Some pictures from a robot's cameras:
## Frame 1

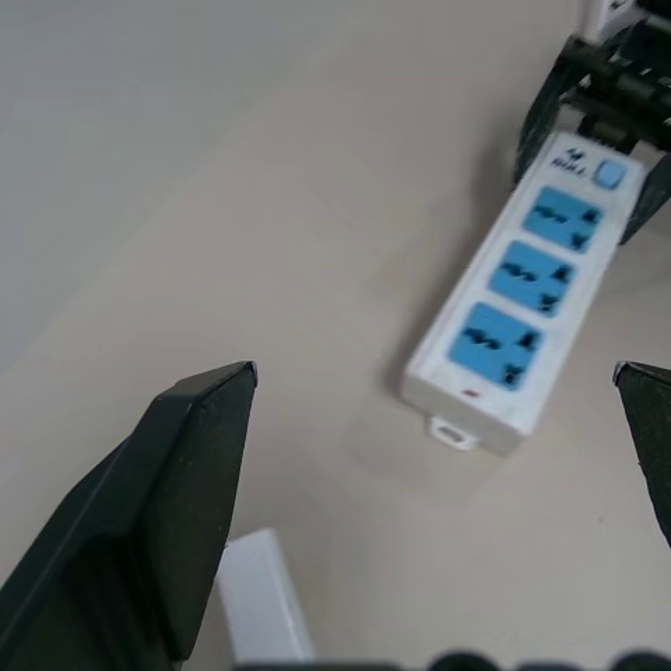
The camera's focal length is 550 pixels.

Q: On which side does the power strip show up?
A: right
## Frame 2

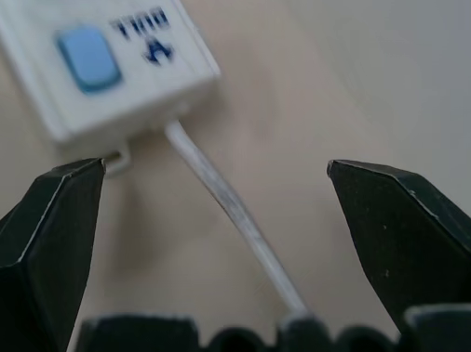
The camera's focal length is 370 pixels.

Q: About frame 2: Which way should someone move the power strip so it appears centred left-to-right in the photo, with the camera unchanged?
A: right
